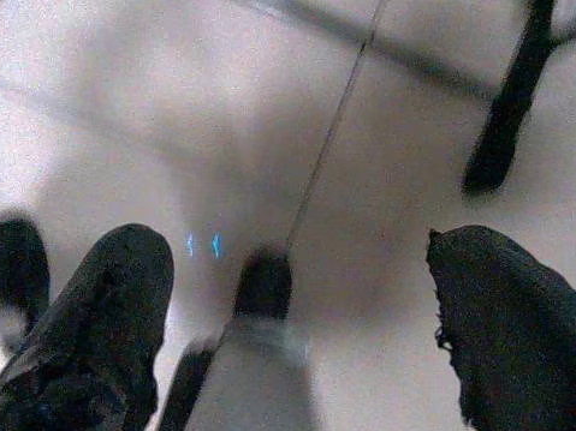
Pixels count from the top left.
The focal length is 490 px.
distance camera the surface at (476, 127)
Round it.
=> Approximately 63cm.
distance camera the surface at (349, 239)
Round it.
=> Approximately 64cm.
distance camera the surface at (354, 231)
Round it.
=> Approximately 64cm.
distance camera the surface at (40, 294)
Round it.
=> Approximately 61cm.
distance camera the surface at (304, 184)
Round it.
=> Approximately 63cm.
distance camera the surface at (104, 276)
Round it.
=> Approximately 8cm.
